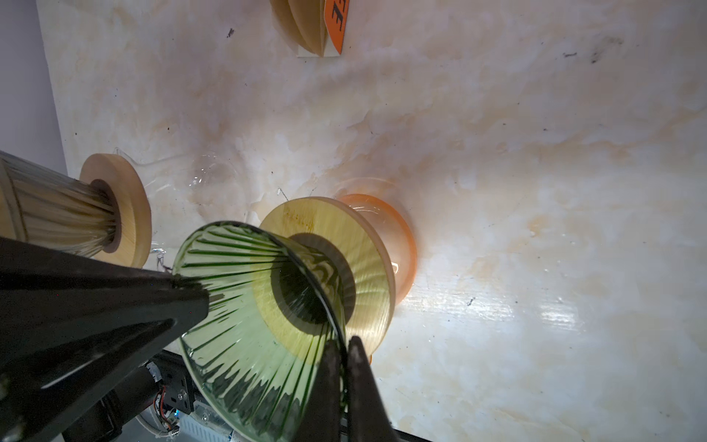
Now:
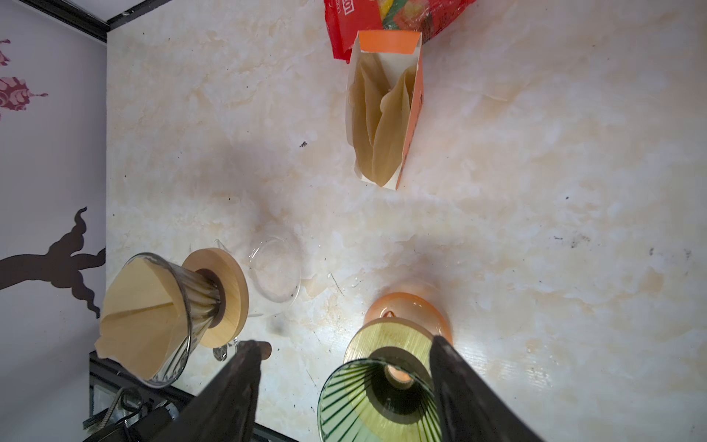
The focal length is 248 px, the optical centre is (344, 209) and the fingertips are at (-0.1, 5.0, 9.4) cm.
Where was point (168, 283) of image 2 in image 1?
out of view
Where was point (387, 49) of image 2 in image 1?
out of view
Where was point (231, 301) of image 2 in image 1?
[125, 211]
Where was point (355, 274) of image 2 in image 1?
[306, 183]
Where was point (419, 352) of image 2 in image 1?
[330, 231]
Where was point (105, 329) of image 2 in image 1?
out of view
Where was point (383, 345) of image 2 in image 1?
[289, 234]
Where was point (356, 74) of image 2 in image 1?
out of view
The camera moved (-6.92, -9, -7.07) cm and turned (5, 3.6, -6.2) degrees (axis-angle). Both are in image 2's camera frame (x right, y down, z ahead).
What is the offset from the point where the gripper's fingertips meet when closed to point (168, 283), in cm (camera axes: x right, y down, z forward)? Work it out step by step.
Same point in image 1: out of view, so can't triangulate
Depth ≈ 20.0 cm
Right of the camera ≈ -14.2 cm
Down from the camera ≈ 5.6 cm
From the fingertips = (right, down, depth) - fingertips = (-14.2, 5.6, 20.0) - (-0.1, 5.0, 9.4) = (-14.1, 0.6, 10.6) cm
Between the fingers? no
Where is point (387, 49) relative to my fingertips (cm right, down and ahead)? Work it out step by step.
Same point in image 1: out of view, so can't triangulate
Depth ≈ 20.5 cm
Right of the camera ≈ 3.7 cm
Down from the camera ≈ -12.4 cm
From the fingertips = (right, down, depth) - fingertips = (3.7, -12.4, 20.5) - (-0.1, 5.0, 9.4) = (3.8, -17.4, 11.1) cm
Between the fingers? no
